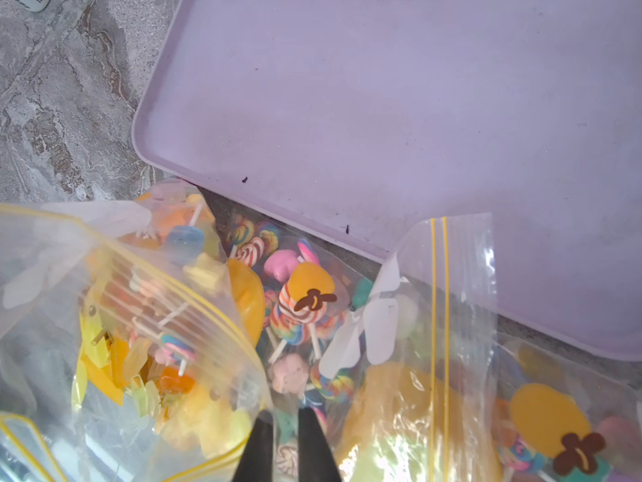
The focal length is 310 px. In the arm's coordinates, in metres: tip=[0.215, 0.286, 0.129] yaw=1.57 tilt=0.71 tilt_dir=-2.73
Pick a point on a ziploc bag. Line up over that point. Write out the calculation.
Ziploc bag: pixel (54, 434)
Where the gripper would land: (324, 383)
Offset right in the picture ≈ -0.257 m
Offset up in the picture ≈ -0.071 m
Picture right, in the arm's axes = (cos(yaw), sin(yaw)) = (cos(1.57), sin(1.57)) = (0.001, 1.000)
Picture up, in the arm's axes = (-sin(yaw), cos(yaw)) = (-1.000, 0.001)
Move = offset right × picture right + offset up × picture up = -0.257 × (0.001, 1.000) + (-0.071) × (-1.000, 0.001) = (0.071, -0.257) m
Goal = tip + move = (0.215, 0.286) + (0.071, -0.257) = (0.286, 0.029) m
Distance to move = √(0.071² + (-0.257)²) = 0.267 m
Lined up before moving (within 0.02 m)? 0.267 ≥ 0.02, so no
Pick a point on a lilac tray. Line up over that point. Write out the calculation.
Lilac tray: pixel (388, 104)
Where the gripper would land: (324, 383)
Offset right in the picture ≈ 0.038 m
Offset up in the picture ≈ 0.164 m
Picture right, in the arm's axes = (cos(yaw), sin(yaw)) = (cos(1.57), sin(1.57)) = (0.001, 1.000)
Picture up, in the arm's axes = (-sin(yaw), cos(yaw)) = (-1.000, 0.001)
Move = offset right × picture right + offset up × picture up = 0.038 × (0.001, 1.000) + 0.164 × (-1.000, 0.001) = (-0.164, 0.038) m
Goal = tip + move = (0.215, 0.286) + (-0.164, 0.038) = (0.051, 0.324) m
Distance to move = √((-0.164)² + 0.038²) = 0.168 m
Lined up before moving (within 0.02 m)? 0.168 ≥ 0.02, so no
